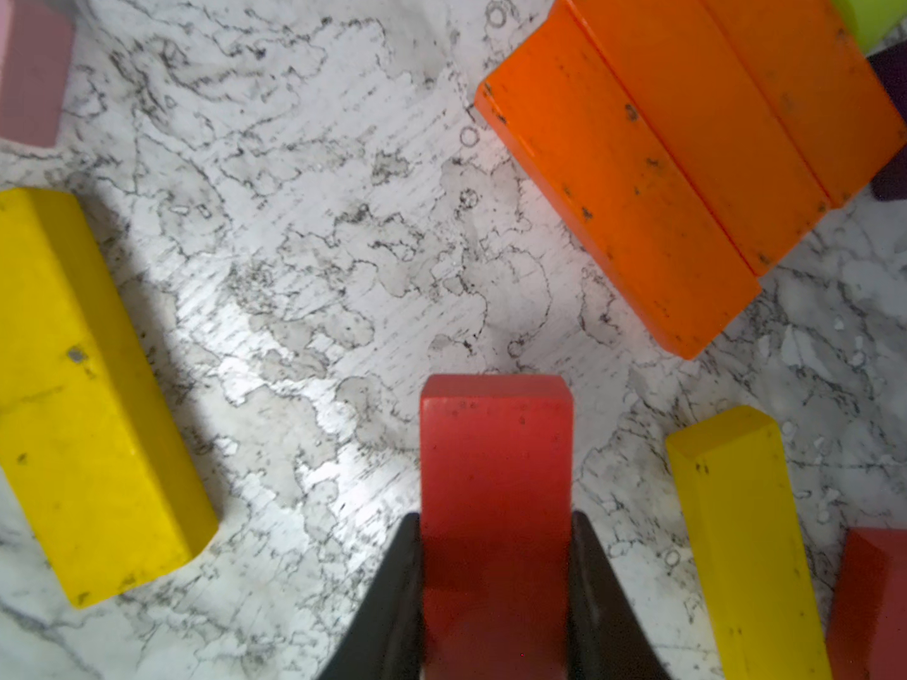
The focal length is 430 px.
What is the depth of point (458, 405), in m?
0.08
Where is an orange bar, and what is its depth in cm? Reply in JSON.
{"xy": [554, 103], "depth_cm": 10.6}
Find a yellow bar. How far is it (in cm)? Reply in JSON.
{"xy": [6, 272], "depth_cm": 9.3}
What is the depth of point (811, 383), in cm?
14.1
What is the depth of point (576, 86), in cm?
10.6
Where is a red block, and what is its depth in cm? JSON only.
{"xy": [494, 422], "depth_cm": 7.9}
